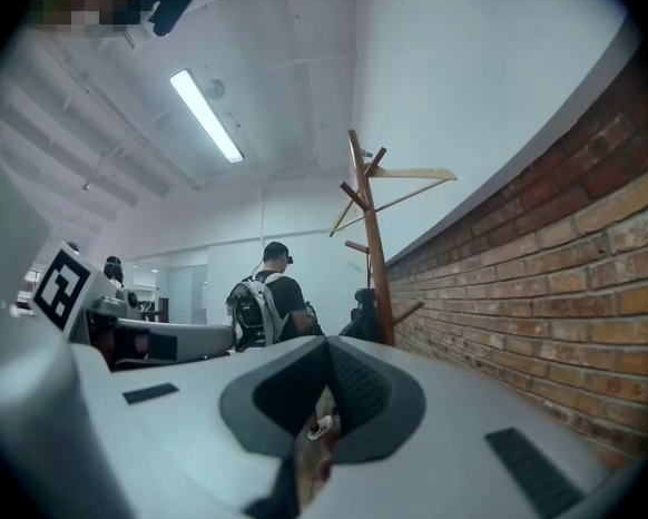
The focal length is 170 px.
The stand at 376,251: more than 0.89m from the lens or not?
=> No.
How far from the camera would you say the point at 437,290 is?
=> 0.81m.
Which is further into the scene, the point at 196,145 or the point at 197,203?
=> The point at 197,203.
